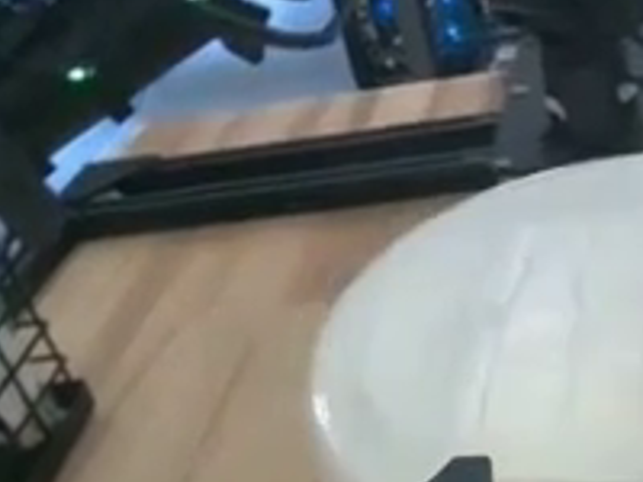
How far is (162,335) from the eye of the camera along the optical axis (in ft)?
2.017

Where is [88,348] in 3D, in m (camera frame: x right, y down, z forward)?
(-0.131, 0.063, 0.628)

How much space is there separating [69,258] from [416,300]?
0.597 meters

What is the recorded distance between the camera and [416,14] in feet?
6.324

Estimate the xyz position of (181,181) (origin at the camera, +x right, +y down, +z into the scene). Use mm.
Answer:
(-94, -41, 762)

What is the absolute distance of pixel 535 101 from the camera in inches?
26.32

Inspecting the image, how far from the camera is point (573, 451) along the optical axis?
13.3cm

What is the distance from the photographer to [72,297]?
0.686m

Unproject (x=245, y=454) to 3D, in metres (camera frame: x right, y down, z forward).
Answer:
(-0.034, 0.101, 0.498)

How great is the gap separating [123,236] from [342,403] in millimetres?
601

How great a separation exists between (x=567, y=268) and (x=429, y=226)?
1.30 inches

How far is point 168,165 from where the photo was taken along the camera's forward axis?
781 millimetres

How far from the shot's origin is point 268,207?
2.317 ft

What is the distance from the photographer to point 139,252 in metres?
0.713

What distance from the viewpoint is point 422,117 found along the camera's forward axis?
768 mm

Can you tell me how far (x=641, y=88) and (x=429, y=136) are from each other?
145mm

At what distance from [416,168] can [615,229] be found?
50.4 centimetres
